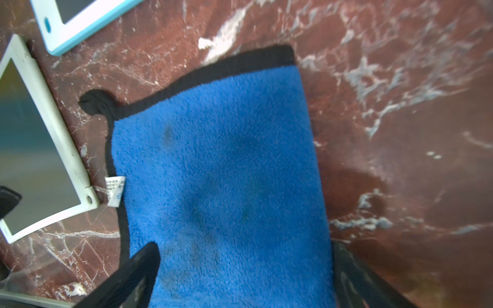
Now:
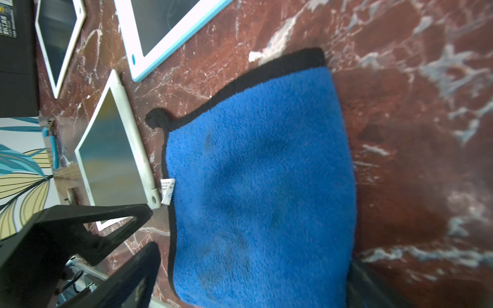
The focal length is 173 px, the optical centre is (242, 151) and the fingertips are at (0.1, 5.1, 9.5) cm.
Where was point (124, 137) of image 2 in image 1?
[41, 124]
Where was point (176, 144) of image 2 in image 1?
[125, 137]
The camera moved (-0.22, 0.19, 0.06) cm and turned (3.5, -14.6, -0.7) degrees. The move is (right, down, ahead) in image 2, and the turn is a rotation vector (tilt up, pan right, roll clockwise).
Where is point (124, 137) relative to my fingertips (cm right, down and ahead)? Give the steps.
Same point in image 1: (41, 124)
Lens distortion: small
Corrected for the turn = (41, 124) rotated by (-3.5, 14.6, 0.7) degrees = (123, 138)
Shift in x = 123 - 124 = -1 px, too small to triangulate
Estimated depth ≈ 20.9 cm
Right of the camera = (x - centre x) * depth / focal length = (124 - 242) * 20.9 / 173 = -14.3 cm
Down from the camera = (y - centre y) * depth / focal length = (137 - 151) * 20.9 / 173 = -1.7 cm
Offset = (right, down, depth) - fingertips = (-14.3, -1.7, 20.9) - (0.1, 5.1, 9.5) = (-14.4, -6.8, 11.4) cm
Would the fingertips close on that exact spot? no
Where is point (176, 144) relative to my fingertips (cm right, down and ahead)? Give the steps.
Same point in image 1: (125, 137)
Lens distortion: small
Corrected for the turn = (125, 137) rotated by (-3.5, 14.6, 0.7) degrees = (181, 148)
Shift in x = 181 - 176 = 5 px, too small to triangulate
Estimated depth ≈ 14.6 cm
Right of the camera = (x - centre x) * depth / focal length = (176 - 242) * 14.6 / 173 = -5.6 cm
Down from the camera = (y - centre y) * depth / focal length = (144 - 151) * 14.6 / 173 = -0.6 cm
Offset = (right, down, depth) - fingertips = (-5.6, -0.6, 14.6) - (0.1, 5.1, 9.5) = (-5.7, -5.7, 5.1) cm
Would the fingertips close on that exact spot? no
